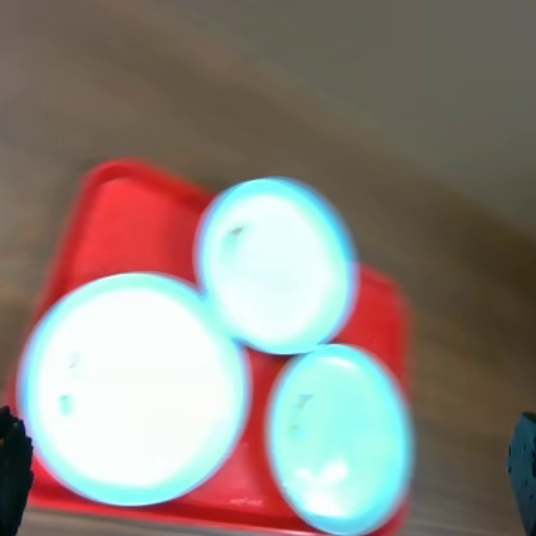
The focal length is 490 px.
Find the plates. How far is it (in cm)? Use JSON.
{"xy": [137, 389], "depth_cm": 40.0}
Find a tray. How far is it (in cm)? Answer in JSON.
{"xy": [113, 194], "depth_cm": 44.6}
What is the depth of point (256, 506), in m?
0.429
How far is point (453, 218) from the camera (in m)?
0.752
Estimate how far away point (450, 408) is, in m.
0.613
